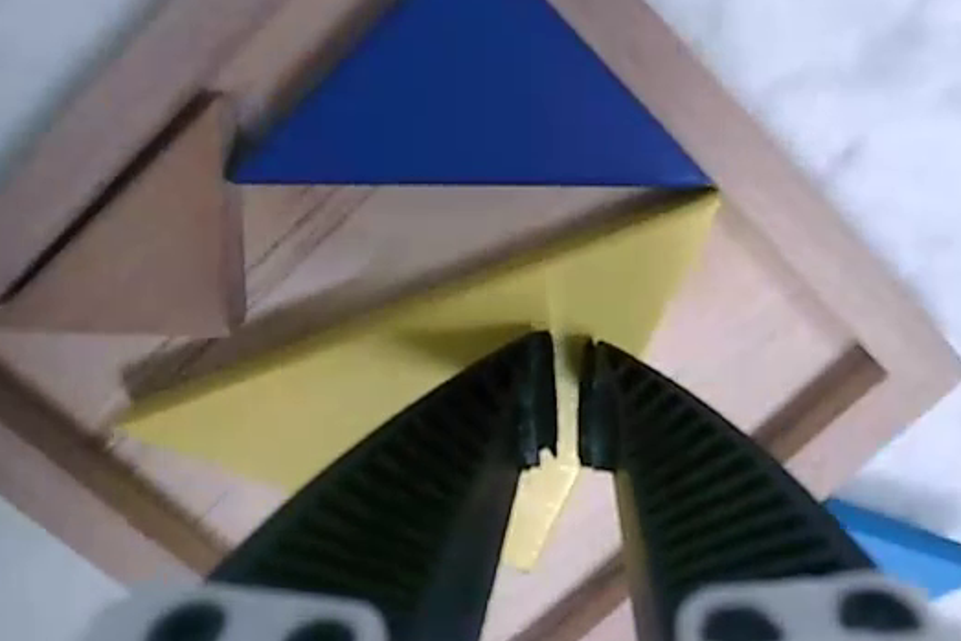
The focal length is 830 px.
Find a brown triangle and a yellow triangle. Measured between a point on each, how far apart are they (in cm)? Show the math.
Brown triangle: at (153, 263), depth: about 12.0 cm
Yellow triangle: at (274, 417), depth: about 12.8 cm
Gap in the image plane: about 2.8 cm
Depth gap = 12.8 - 12.0 = 0.8 cm
Distance = sqrt(gap in the image plane^2 + depth gap^2) = sqrt(2.8^2 + 0.8^2) = 2.9 cm
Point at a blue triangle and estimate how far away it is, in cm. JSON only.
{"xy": [471, 87], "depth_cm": 11.4}
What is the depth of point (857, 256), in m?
0.125
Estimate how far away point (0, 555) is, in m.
0.131
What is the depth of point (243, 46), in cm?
11.4
